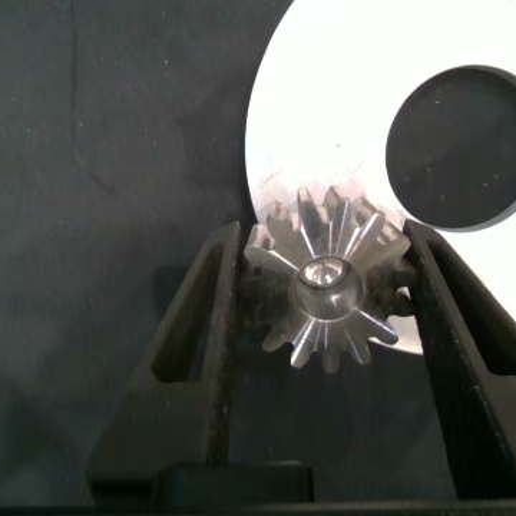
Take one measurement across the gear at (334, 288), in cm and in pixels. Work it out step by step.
Actual size ~ 3.5 cm
Edge pixels: (318, 205), (346, 350)
Size in the image = sqrt((346 - 318)**2 + (350 - 205)**2) = 148 px
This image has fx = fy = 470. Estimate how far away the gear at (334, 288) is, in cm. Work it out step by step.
Depth = focal length * actual size / size in the image = 470 * 3.5 / 148 = 11.1 cm
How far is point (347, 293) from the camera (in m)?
0.11
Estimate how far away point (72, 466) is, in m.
0.19
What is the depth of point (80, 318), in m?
0.17
